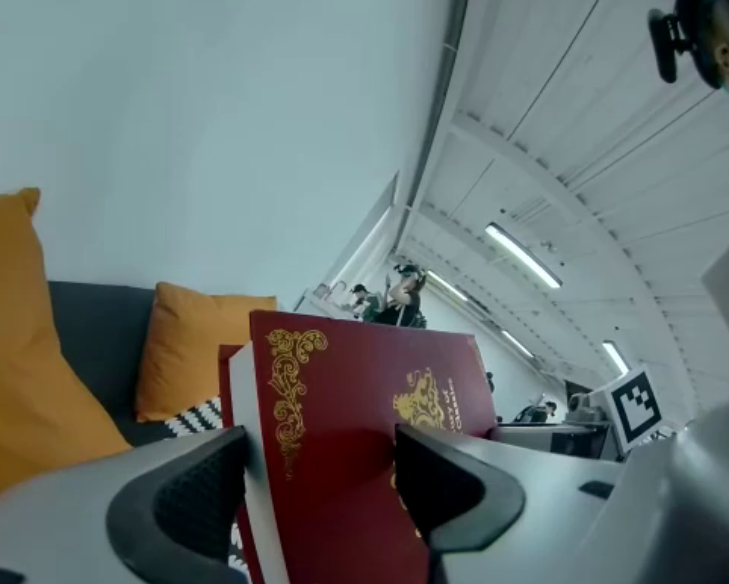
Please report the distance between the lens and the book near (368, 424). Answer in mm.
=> Approximately 106 millimetres
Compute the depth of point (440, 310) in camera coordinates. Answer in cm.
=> Approximately 506.7 centimetres
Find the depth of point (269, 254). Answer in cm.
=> Approximately 97.0 centimetres
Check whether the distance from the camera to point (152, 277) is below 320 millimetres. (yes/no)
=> No
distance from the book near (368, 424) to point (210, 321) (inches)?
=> Approximately 21.7 inches
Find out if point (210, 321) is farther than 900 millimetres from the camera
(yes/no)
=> No
